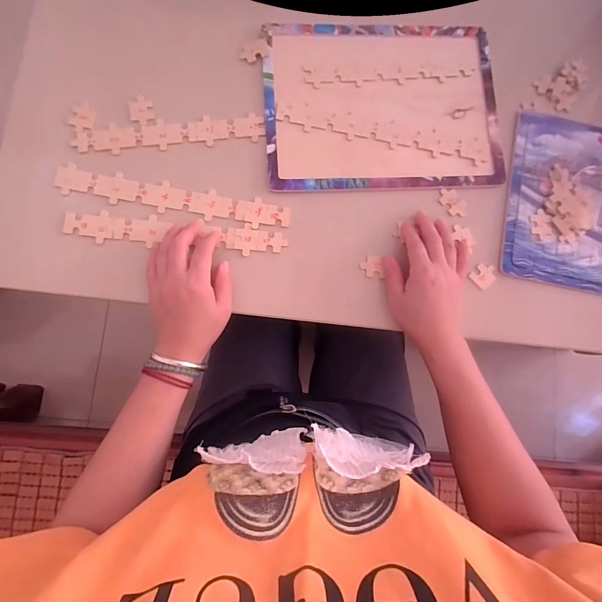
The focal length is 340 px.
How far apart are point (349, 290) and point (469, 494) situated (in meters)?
0.239

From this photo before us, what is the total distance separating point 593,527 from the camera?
1.810ft

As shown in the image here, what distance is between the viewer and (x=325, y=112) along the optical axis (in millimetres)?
418

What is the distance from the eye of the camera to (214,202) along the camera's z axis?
400 mm

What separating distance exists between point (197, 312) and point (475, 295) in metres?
0.325

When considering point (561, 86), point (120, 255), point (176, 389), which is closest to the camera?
point (176, 389)

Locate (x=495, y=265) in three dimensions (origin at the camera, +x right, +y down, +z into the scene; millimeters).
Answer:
(236, -43, 411)

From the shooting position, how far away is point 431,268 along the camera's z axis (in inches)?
14.11

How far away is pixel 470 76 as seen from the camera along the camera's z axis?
1.402ft

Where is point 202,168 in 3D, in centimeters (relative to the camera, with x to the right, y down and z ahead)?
(-11.8, -15.9, 40.4)

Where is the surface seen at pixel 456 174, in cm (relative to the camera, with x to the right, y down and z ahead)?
(19.4, -15.7, 42.3)

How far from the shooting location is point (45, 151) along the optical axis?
393mm

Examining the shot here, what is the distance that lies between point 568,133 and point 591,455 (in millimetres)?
909

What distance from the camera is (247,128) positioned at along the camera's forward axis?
411 mm

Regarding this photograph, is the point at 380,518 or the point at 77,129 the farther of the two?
the point at 77,129

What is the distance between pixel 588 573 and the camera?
0.221m

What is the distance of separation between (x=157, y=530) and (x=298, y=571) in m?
0.099

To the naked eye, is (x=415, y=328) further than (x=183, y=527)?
Yes

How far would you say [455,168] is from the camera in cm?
42.3

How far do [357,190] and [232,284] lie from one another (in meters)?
0.188

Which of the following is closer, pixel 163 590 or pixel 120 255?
pixel 163 590

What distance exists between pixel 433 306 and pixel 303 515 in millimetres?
236

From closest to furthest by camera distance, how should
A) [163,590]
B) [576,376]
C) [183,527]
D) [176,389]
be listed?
[163,590] < [183,527] < [176,389] < [576,376]
